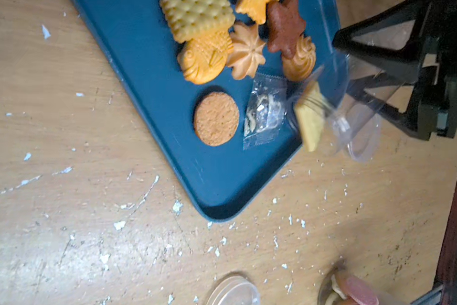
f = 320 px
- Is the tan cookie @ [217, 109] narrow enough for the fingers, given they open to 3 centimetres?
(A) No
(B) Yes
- A
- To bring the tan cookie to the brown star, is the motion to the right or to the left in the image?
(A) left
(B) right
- B
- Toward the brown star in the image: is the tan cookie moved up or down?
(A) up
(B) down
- A
